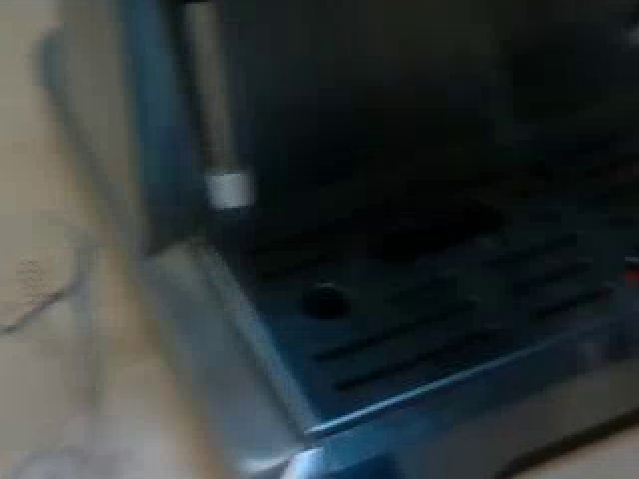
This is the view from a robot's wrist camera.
Input: please estimate depth for the point at 107,465
[centimeters] Answer in JSON.
Output: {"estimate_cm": 44.2}
Input: Estimate depth: the espresso machine at 481,99. [centimeters] Answer in JSON.
Output: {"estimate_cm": 50.1}
Input: distance camera the point at 529,451
[centimeters] Answer in JSON.
Output: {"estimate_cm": 42.7}
Input: does the point at 183,221 sit further than 30 cm away from the lens
Answer in JSON.
Output: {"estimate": true}
Input: Roughly how far is the espresso machine at 481,99 from the point at 183,221 in the actual scene in centimeters? Answer in JSON.
Output: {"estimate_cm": 13.3}
